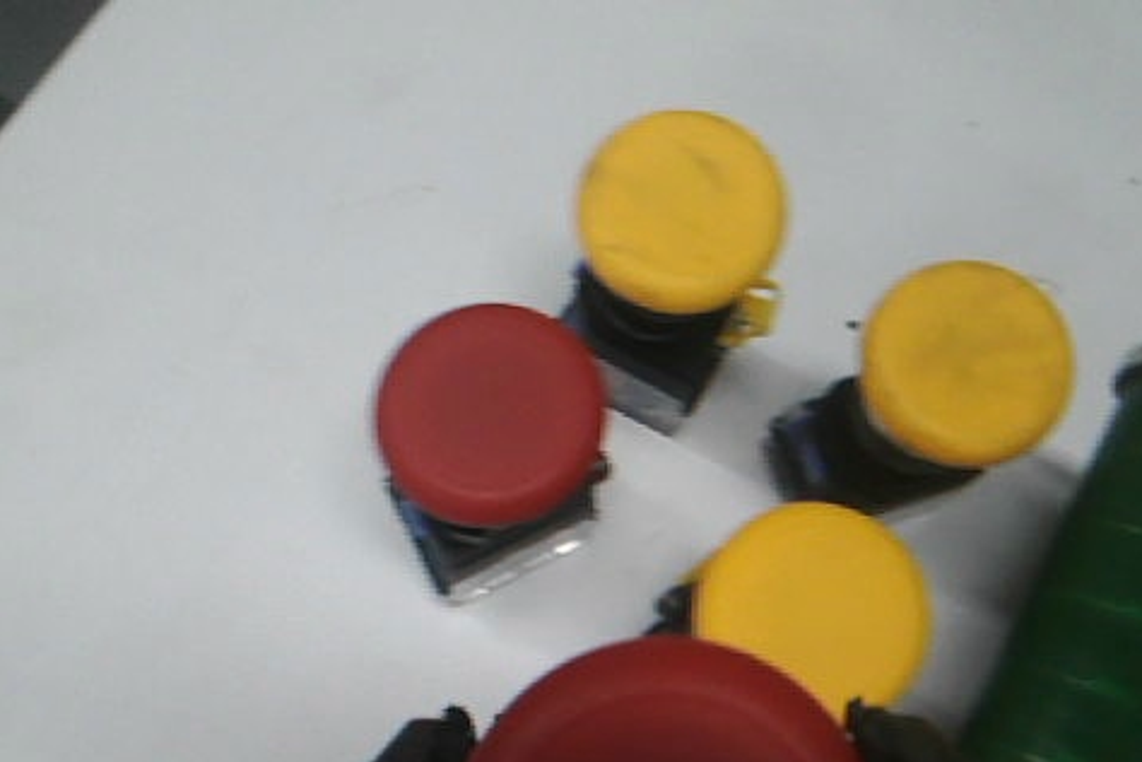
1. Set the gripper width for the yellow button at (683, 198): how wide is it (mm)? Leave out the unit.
36
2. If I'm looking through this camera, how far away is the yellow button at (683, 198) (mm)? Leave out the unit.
207
